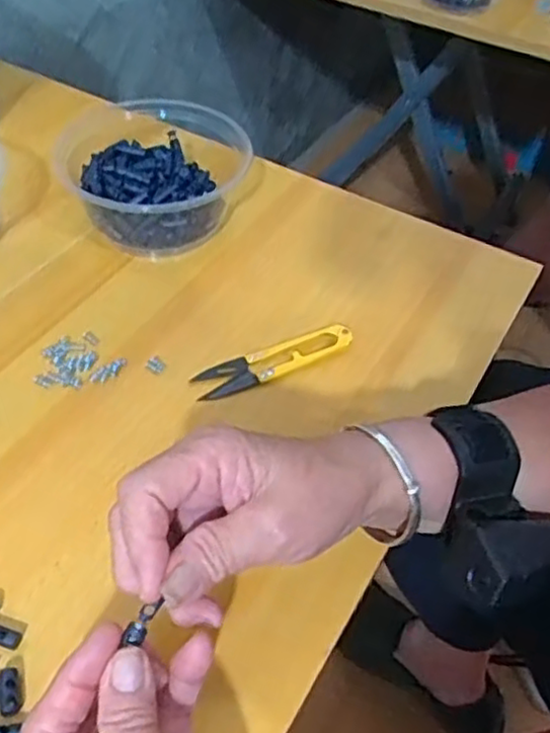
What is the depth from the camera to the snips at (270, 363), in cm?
42.8
